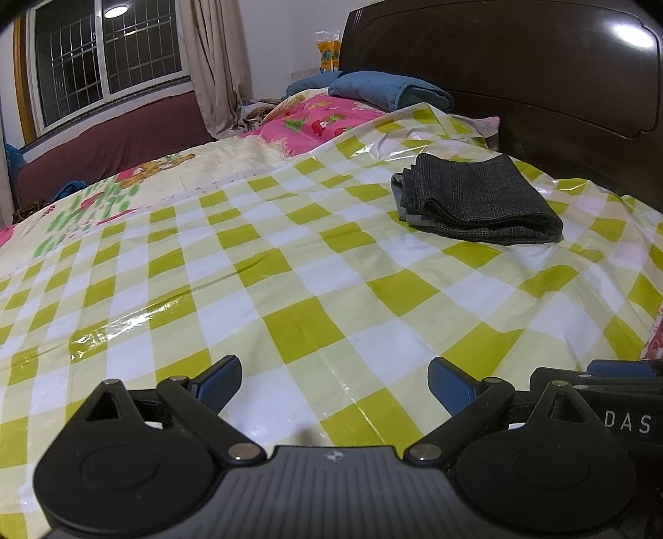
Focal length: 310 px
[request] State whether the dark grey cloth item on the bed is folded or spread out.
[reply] Folded
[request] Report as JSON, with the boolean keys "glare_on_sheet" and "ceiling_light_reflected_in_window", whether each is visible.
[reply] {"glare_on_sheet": true, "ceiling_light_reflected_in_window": true}
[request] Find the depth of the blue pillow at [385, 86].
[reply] Maybe 673 mm.
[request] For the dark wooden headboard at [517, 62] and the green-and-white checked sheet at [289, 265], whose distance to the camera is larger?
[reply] I think the dark wooden headboard.
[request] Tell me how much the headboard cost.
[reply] Can't tell from the photo
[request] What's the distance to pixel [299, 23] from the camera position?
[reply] About 1568 mm.
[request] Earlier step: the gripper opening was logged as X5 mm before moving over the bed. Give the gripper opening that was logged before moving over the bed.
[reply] X5 mm
